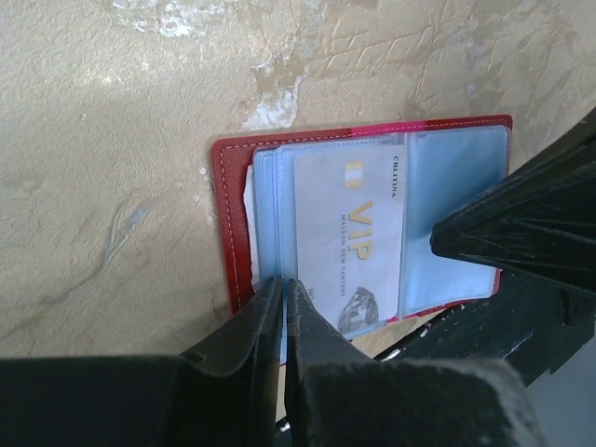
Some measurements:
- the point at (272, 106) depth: 14 centimeters
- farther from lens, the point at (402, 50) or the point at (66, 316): the point at (402, 50)
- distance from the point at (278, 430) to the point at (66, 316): 10 centimeters
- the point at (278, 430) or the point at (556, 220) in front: the point at (278, 430)
